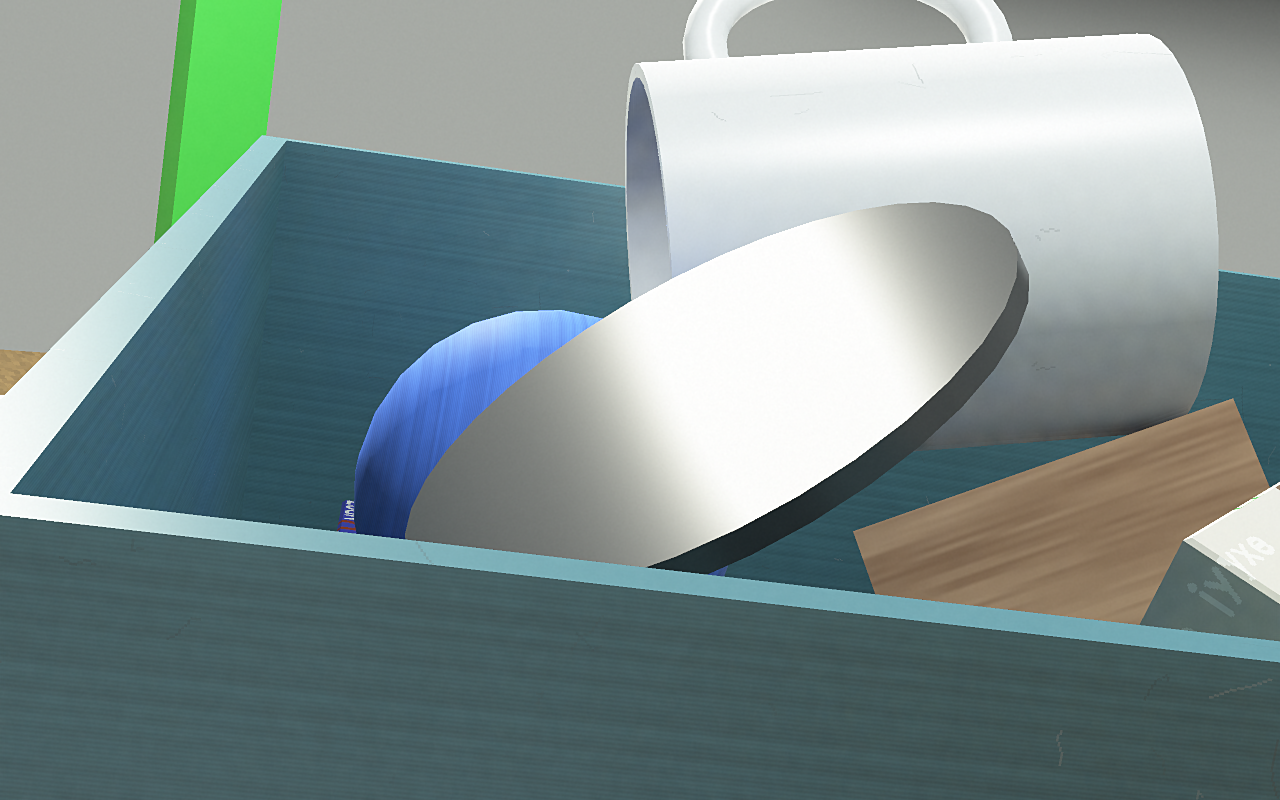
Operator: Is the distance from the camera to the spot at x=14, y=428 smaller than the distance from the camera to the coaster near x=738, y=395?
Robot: yes
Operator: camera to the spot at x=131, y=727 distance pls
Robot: around 0.152 meters
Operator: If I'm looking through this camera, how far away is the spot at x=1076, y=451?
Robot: around 0.570 meters
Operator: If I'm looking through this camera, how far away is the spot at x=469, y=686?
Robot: around 0.154 meters
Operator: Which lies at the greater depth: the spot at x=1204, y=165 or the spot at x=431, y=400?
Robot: the spot at x=1204, y=165
